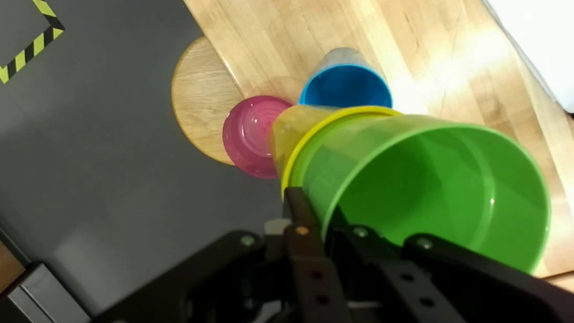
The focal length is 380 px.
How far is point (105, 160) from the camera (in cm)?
192.8
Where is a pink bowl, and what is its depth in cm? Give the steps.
Location: (254, 113)
Endpoints: (245, 172), (261, 95)
Span in the image = √((261 - 245)² + (172 - 95)²) = 79 px
Actual span ≈ 10.9 cm
Distance = focal length · actual span / span in the image = 380 · 10.9 / 79 = 52.4 cm
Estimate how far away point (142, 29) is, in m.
1.573
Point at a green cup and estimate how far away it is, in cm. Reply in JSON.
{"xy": [420, 173], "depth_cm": 21.4}
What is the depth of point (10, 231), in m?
2.351
